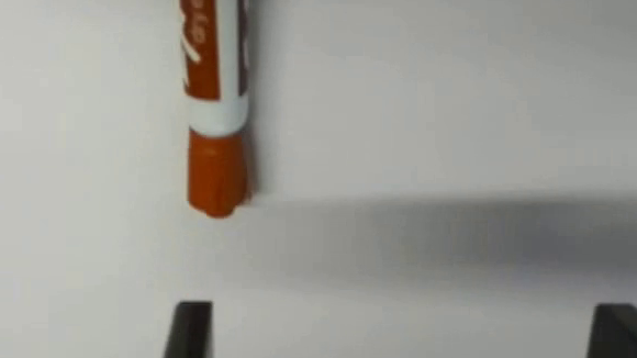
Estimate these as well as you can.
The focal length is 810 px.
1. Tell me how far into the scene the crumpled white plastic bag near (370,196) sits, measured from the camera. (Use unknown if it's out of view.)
unknown
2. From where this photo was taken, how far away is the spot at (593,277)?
241 mm
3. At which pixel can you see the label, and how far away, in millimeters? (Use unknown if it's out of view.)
(197,3), 192 mm
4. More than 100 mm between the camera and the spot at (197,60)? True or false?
true
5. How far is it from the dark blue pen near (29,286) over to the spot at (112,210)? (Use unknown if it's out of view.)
unknown
